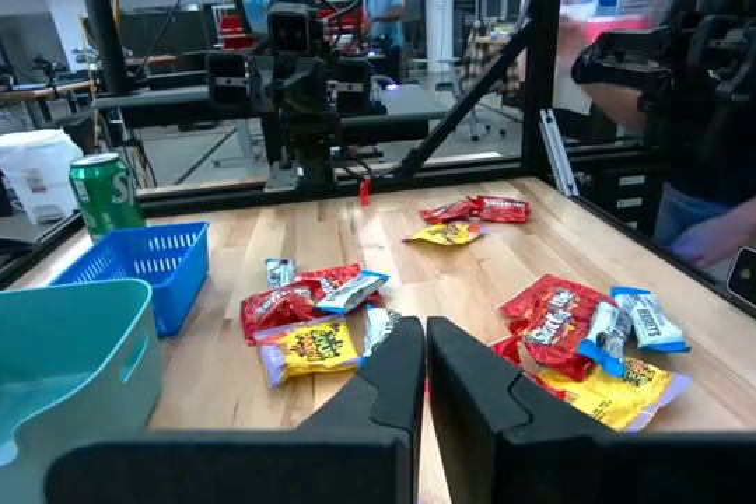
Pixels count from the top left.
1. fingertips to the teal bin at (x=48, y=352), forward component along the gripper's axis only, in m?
0.204m
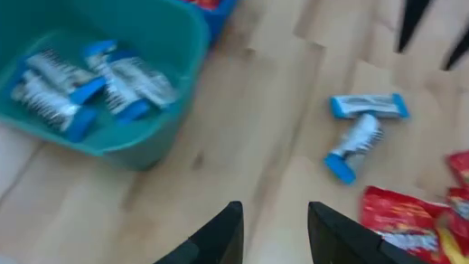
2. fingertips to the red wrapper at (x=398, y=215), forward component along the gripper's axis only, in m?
0.141m
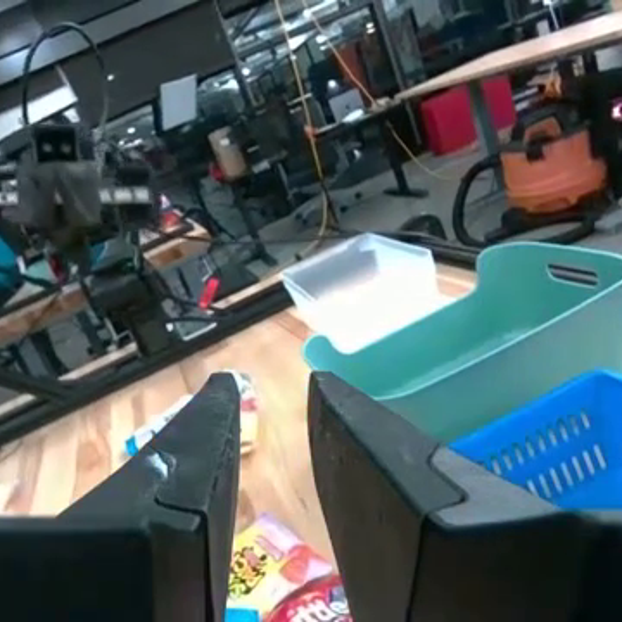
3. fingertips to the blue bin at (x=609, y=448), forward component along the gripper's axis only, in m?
0.160m
